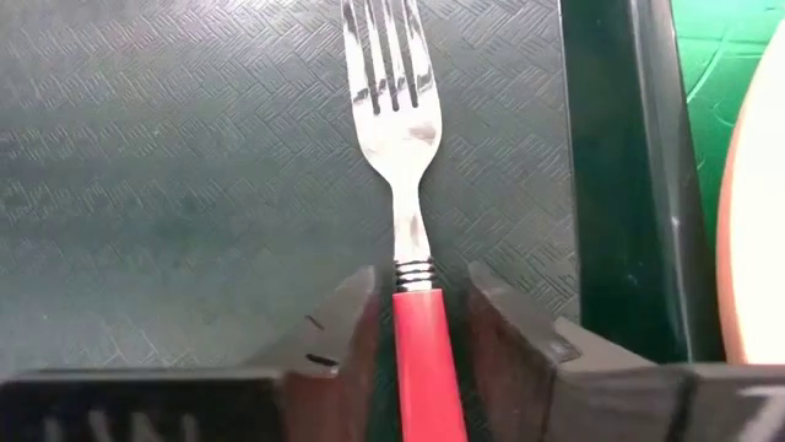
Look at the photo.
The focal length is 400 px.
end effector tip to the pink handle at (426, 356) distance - 1.9 centimetres
